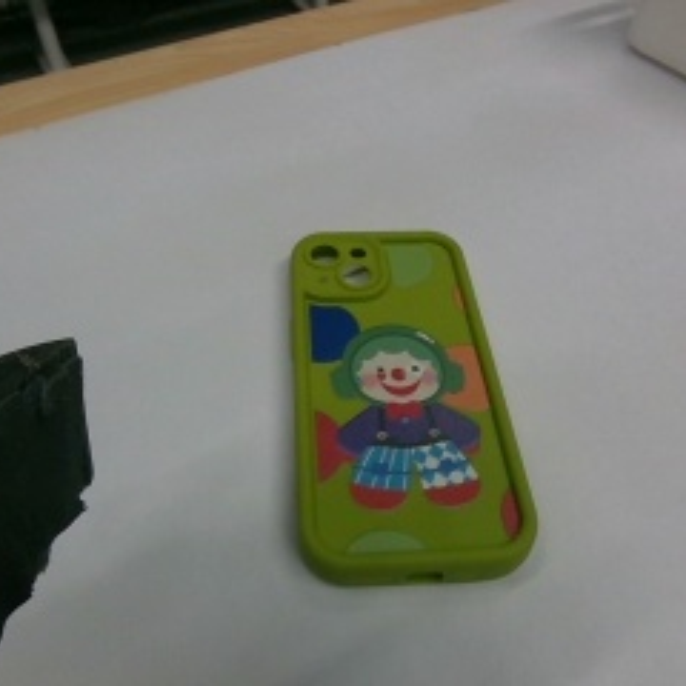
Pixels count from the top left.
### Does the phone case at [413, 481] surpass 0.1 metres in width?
no

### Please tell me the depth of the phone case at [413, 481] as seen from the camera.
It's roughly 20.2 centimetres from the lens.

